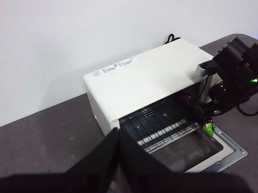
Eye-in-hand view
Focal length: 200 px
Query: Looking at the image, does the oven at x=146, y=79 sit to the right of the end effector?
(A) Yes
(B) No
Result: (A)
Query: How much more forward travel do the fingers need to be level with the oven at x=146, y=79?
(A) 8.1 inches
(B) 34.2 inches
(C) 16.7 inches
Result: (C)
